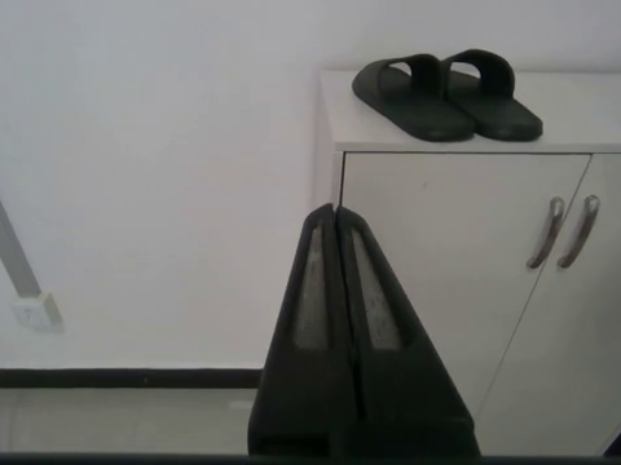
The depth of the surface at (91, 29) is 19.3 inches.
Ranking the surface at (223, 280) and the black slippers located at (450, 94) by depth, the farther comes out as the surface at (223, 280).
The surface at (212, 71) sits 20.6 inches from the camera.
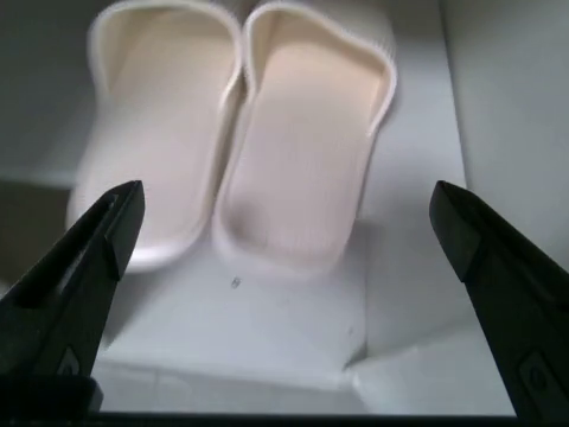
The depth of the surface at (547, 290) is 3.3 inches.
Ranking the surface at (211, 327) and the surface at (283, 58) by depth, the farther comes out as the surface at (211, 327).
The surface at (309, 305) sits 17.1 inches from the camera.
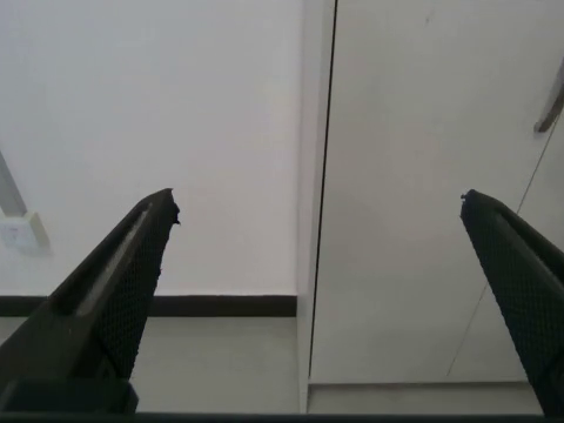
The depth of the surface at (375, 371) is 21.9 inches.
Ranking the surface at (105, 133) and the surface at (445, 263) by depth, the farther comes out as the surface at (105, 133).
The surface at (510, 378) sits 23.4 inches from the camera.
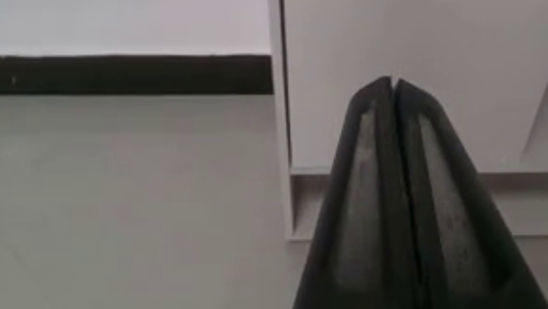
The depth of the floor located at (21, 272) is 24.8 inches.
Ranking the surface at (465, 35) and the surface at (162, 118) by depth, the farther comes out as the surface at (162, 118).
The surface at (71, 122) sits 28.5 inches from the camera.
